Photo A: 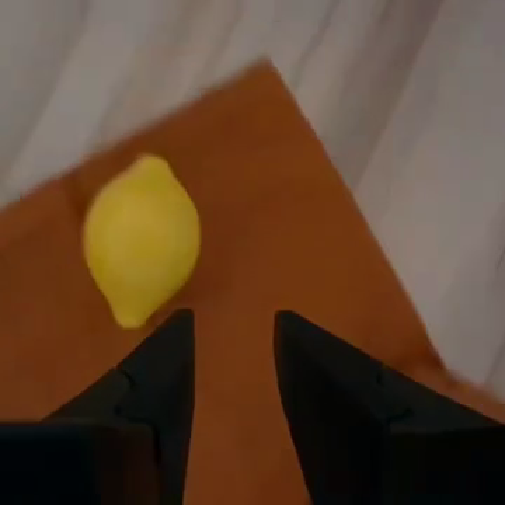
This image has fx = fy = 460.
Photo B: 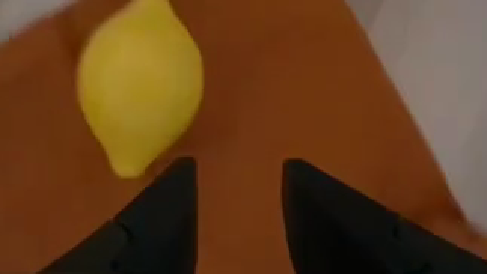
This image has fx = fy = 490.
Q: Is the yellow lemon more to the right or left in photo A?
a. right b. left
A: b. left
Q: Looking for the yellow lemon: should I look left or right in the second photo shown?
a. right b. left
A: b. left
